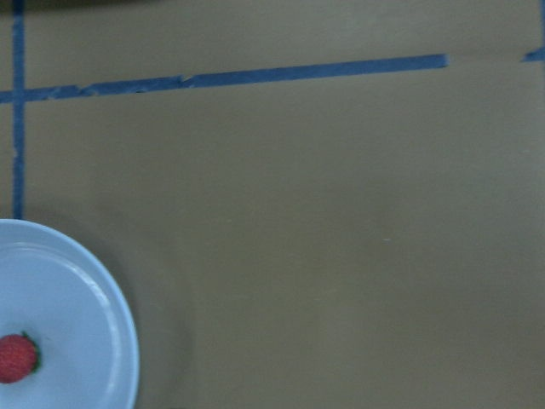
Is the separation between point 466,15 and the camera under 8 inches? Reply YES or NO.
NO.
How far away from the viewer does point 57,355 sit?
Roughly 11.5 inches.
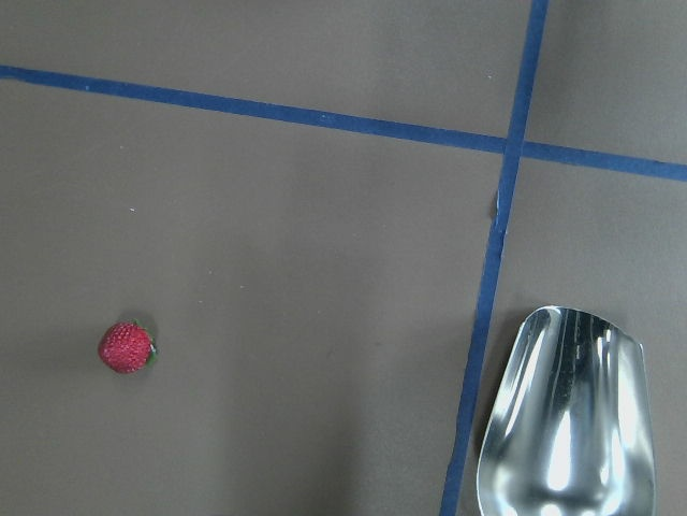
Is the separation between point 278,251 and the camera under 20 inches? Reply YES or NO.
YES.
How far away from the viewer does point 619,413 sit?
Roughly 11.5 inches.
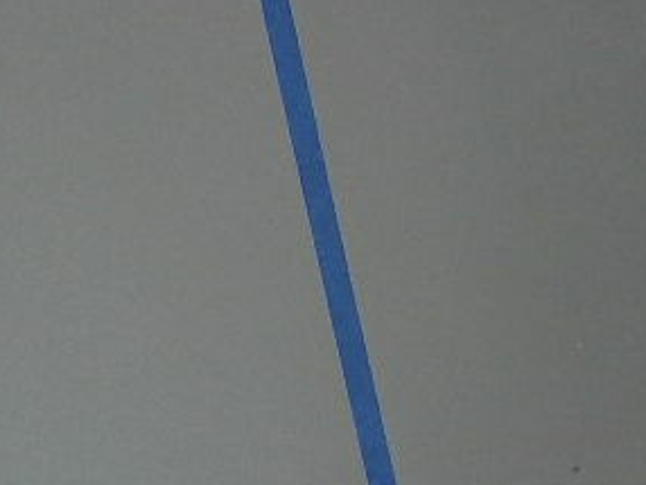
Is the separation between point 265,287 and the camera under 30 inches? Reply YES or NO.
YES.
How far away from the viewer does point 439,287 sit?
Roughly 14.7 inches.
